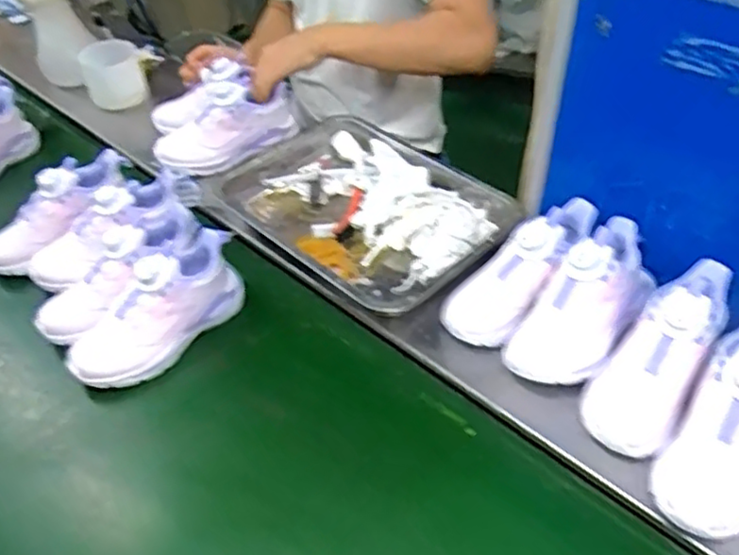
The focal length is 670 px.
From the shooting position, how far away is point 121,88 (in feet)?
3.83

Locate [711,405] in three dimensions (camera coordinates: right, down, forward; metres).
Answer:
(0.307, 0.115, 0.601)

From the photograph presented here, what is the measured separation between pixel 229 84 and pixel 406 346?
49.1 centimetres

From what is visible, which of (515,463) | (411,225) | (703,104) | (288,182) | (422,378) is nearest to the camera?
(703,104)

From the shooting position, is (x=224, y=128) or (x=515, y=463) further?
(x=224, y=128)

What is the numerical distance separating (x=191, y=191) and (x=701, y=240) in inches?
25.83

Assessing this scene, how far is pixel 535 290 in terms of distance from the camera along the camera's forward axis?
2.376 ft

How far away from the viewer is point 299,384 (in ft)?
2.47

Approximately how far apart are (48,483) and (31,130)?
0.69m

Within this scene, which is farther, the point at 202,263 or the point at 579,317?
the point at 202,263

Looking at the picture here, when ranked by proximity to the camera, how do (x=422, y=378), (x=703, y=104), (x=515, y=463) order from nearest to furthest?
(x=703, y=104)
(x=515, y=463)
(x=422, y=378)

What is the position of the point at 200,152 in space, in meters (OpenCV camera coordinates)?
(-0.253, -0.187, 0.998)

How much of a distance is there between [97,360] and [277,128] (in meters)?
0.45

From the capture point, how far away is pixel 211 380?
778mm

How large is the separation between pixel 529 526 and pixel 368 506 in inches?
6.35

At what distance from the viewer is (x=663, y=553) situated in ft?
1.97

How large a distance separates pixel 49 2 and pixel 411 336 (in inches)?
35.96

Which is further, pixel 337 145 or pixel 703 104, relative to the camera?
pixel 337 145

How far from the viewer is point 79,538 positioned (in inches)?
25.89

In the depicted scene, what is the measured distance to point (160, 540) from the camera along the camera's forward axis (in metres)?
0.67

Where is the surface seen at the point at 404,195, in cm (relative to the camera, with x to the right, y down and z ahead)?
(4.5, -10.5, 86.0)

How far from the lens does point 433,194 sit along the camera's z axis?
2.838 feet

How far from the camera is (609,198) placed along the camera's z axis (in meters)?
0.74
